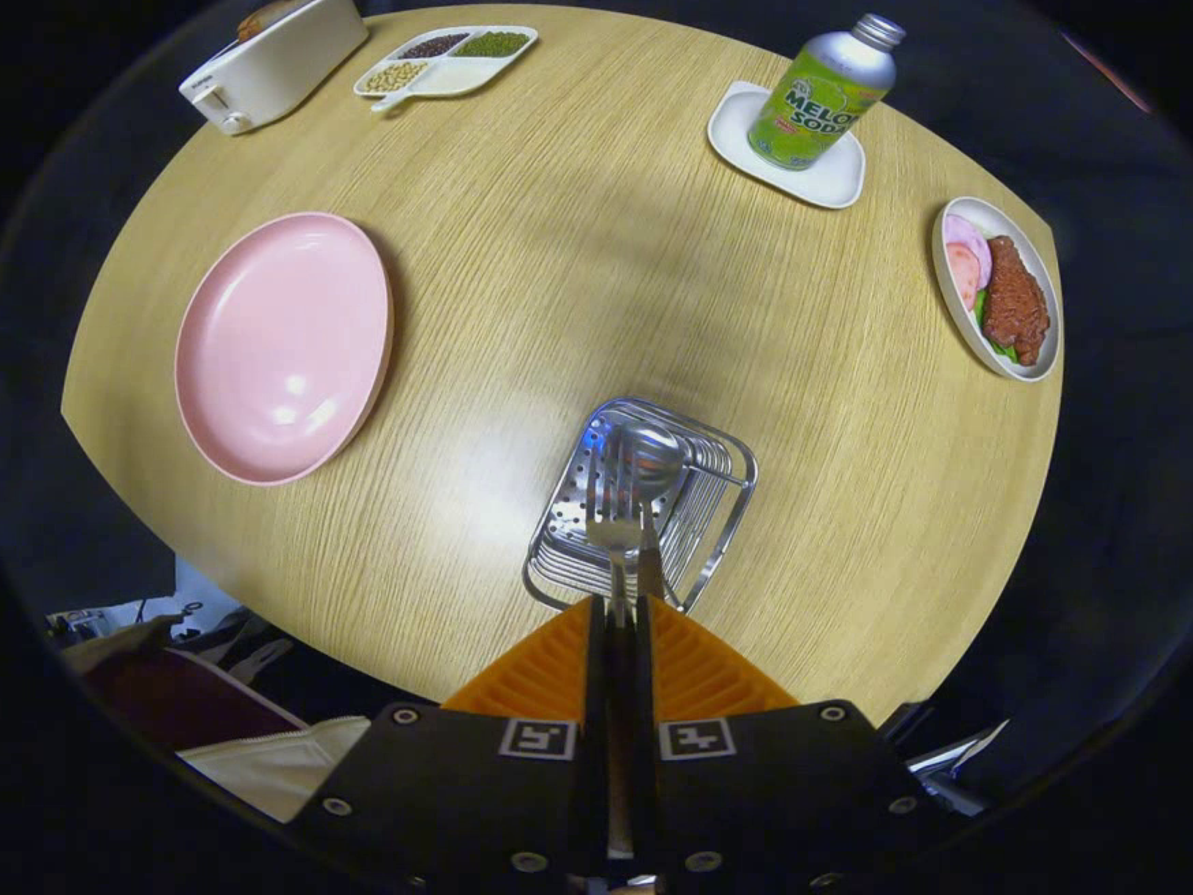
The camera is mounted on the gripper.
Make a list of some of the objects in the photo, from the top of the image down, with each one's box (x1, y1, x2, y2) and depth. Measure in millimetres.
1. white divided dish: [707, 80, 865, 209], 294 mm
2. pink plate: [175, 213, 392, 486], 251 mm

